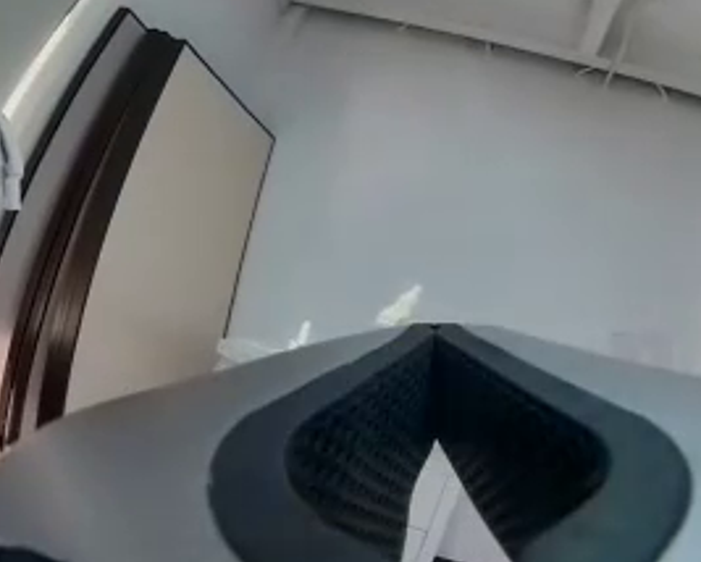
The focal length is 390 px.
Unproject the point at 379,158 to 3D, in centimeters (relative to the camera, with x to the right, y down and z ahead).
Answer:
(14.7, -65.8, 211.1)

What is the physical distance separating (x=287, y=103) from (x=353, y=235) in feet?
3.13

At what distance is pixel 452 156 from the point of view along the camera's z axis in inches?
79.14

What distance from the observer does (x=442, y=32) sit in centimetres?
210.3

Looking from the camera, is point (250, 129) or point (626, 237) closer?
point (626, 237)

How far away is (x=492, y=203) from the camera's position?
193.1 centimetres

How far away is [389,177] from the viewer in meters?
2.08

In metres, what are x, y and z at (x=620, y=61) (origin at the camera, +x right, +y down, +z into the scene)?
(1.476, -1.118, 1.606)

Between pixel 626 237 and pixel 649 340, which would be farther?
pixel 626 237

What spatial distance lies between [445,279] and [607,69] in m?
1.50

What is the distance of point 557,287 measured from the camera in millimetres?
1811

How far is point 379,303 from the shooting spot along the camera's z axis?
203.1cm

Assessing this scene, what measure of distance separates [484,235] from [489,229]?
1.51 inches

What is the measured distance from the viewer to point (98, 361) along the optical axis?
4.778ft

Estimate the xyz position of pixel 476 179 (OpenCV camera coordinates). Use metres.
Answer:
(0.655, -0.508, 1.966)

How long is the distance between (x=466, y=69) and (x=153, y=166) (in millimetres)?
1761

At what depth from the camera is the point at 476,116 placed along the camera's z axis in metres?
2.00

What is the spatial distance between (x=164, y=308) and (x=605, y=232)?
2091 mm

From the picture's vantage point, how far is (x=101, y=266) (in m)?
1.38

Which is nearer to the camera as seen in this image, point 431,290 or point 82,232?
point 82,232

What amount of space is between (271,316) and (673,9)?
2671mm
